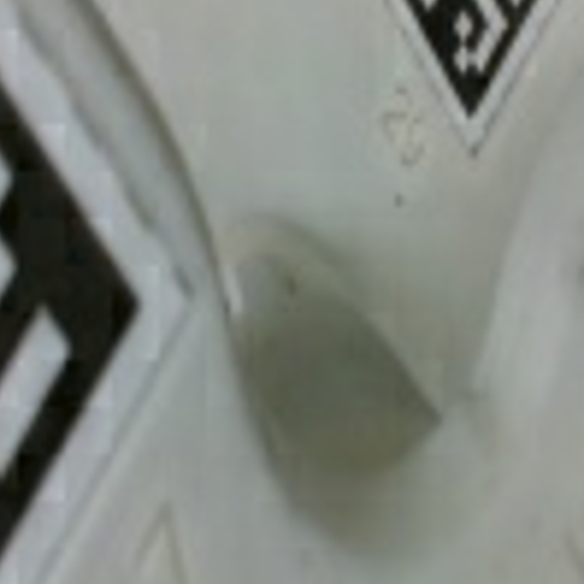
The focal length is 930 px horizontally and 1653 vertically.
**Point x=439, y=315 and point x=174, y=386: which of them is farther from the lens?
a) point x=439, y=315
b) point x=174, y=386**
a) point x=439, y=315

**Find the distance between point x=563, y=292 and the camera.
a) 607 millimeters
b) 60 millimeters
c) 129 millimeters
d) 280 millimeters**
b) 60 millimeters

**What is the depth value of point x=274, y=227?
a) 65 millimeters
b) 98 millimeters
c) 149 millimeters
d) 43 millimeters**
c) 149 millimeters

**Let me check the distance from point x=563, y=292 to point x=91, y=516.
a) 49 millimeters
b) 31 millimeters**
b) 31 millimeters

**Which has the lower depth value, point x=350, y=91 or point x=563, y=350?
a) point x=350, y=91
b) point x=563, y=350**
b) point x=563, y=350

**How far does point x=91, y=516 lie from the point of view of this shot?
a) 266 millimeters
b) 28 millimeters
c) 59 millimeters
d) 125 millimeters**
c) 59 millimeters

